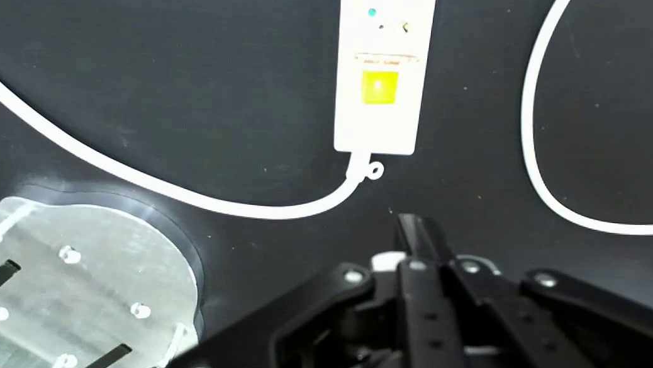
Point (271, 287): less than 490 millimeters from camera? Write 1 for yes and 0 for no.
1

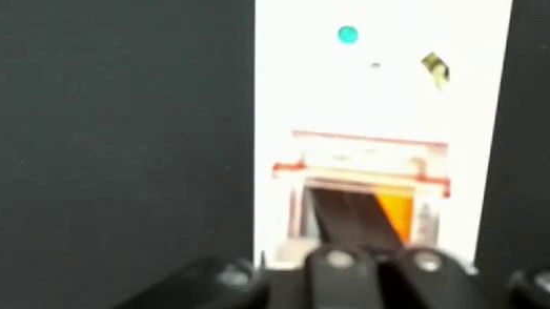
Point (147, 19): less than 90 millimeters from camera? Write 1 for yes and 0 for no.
0

